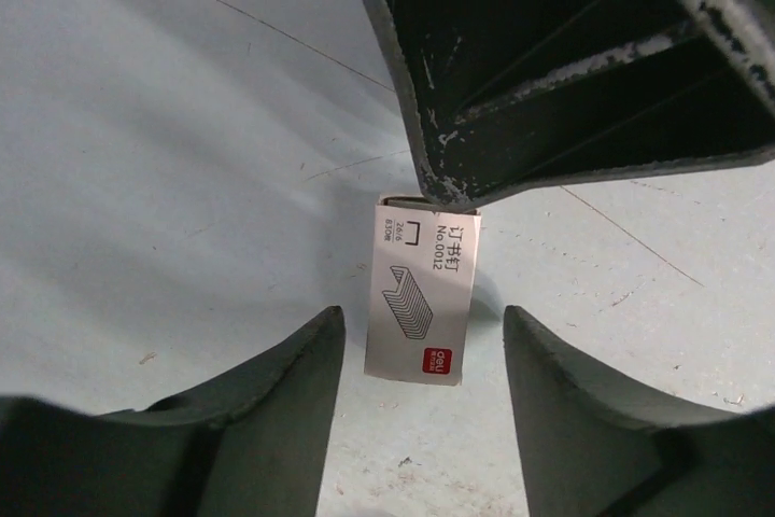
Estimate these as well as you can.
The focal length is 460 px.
The gripper needs to line up with the red logo; what side-to-side move does that take (inches)? Answer: Right: 0.2 in.
